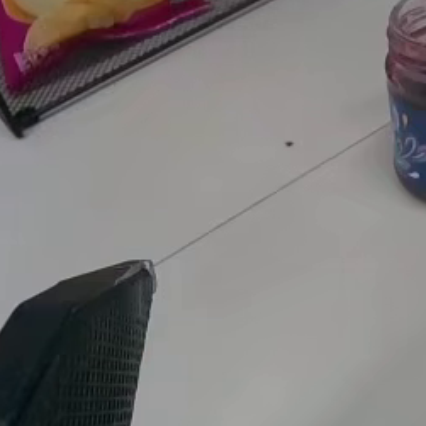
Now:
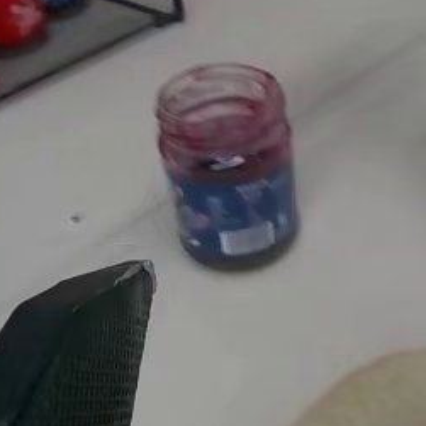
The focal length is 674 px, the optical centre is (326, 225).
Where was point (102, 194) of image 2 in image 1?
[314, 119]
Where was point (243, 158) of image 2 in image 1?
out of view
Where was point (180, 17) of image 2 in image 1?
out of view
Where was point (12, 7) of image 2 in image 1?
out of view
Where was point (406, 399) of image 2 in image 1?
out of view
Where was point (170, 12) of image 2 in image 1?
out of view
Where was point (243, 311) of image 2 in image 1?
out of view
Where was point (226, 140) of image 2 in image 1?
out of view
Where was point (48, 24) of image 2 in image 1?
out of view
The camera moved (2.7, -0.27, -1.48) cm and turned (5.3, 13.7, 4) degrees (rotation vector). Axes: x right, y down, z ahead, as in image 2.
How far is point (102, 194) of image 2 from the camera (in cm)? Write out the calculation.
In image 1: (314, 119)
Lens distortion: small
Corrected for the turn = (314, 119) rotated by (-5.3, -13.7, -4) degrees = (144, 187)
Disparity in x = 144 - 102 = 42 px
Pixels from centre = 144 - 326 = -182 px
Depth = (focal length * move right - pixels from centre * move ahead) / disparity = (674 * 2.7 - (-182) * (-1.48)) / 42 = (1819.8 - 269.36) / 42 = 1550.44 / 42 = 36.9 cm
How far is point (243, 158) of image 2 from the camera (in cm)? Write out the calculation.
In image 1: out of view, so can't triangulate
Depth by eye ~ 27.4 cm
